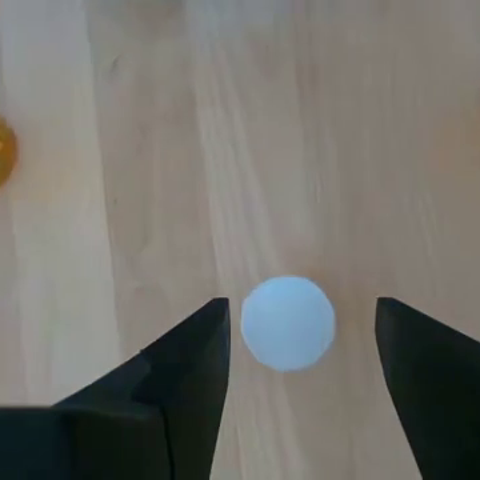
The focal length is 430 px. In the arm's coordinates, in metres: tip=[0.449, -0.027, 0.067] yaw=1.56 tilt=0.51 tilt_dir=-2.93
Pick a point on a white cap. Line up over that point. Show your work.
White cap: pixel (290, 322)
Going straight down, the gripper lands at: (307, 318)
Error right in the picture ≈ -0.005 m
Error up in the picture ≈ -0.001 m
Picture right, in the arm's axes = (cos(yaw), sin(yaw)) = (cos(1.56), sin(1.56)) = (0.011, 1.000)
Picture up, in the arm's axes = (-sin(yaw), cos(yaw)) = (-1.000, 0.011)
Move = error right × picture right + error up × picture up = -0.005 × (0.011, 1.000) + (-0.001) × (-1.000, 0.011) = (0.001, -0.005) m
Goal = tip + move = (0.449, -0.027) + (0.001, -0.005) = (0.450, -0.032) m
Distance to move = √(0.001² + (-0.005)²) = 0.005 m
Lined up to begin with (within 0.02 m)? 0.005 < 0.02, so yes
